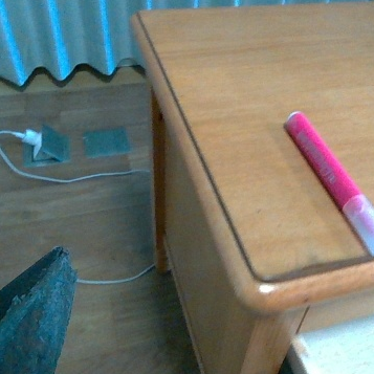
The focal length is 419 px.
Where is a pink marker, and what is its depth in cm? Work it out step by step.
Location: (338, 181)
Edge pixels: (328, 191), (350, 176)
Span in the image = sqrt((350 - 328)^2 + (191 - 176)^2) = 27 px
True span: about 1.8 cm
Distance from the camera = focal length * true span / span in the image = 419 * 1.8 / 27 = 27.9 cm
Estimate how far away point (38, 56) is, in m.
1.43
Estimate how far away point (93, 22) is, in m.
1.39
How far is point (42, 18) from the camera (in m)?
1.32
